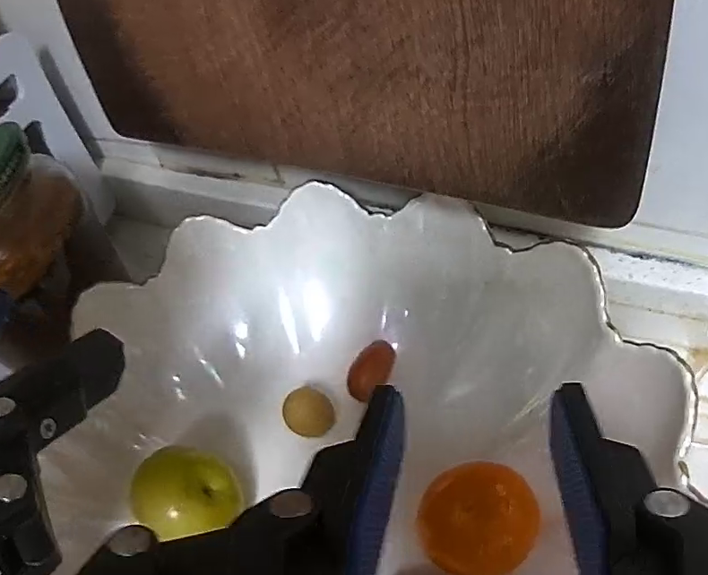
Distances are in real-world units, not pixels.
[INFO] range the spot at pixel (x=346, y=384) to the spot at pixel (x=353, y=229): 71 mm
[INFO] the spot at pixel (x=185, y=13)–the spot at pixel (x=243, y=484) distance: 196 mm
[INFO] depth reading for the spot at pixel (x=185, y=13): 187 mm
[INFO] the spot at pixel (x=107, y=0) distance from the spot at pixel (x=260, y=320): 164 mm
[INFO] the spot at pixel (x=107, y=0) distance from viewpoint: 200 mm
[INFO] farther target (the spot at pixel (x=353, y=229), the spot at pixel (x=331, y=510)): the spot at pixel (x=353, y=229)
